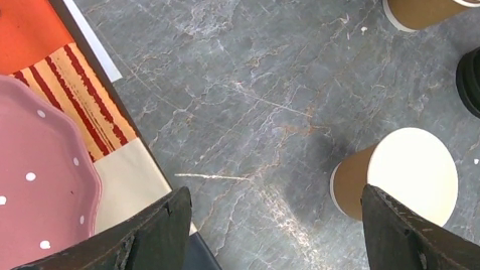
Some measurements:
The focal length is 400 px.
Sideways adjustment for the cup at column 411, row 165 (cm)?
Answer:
The side-to-side move that centers the gripper on the cup at column 411, row 165 is 10.7 cm right.
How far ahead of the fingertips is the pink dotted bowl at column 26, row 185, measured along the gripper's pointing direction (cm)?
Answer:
Along the gripper's pointing direction, the pink dotted bowl at column 26, row 185 lies ahead of the fingertips by 8.2 cm.
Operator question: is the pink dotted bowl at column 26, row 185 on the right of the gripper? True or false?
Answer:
false
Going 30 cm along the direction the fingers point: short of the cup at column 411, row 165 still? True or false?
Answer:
false
